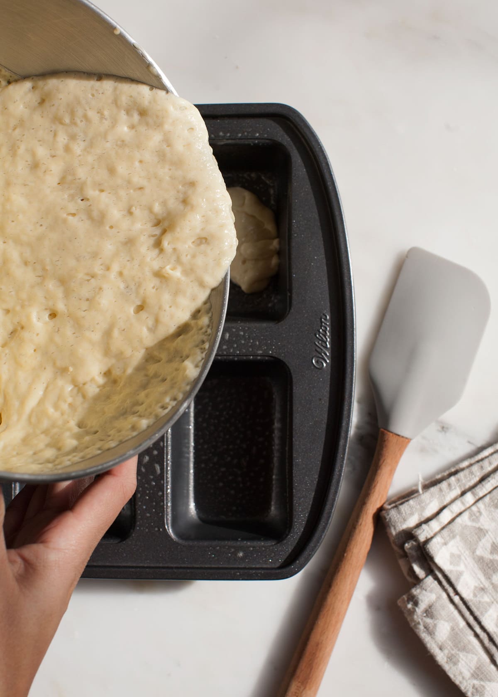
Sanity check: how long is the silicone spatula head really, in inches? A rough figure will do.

4

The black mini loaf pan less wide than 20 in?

yes

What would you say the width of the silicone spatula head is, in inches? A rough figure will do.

2

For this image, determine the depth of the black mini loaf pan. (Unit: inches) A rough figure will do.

17

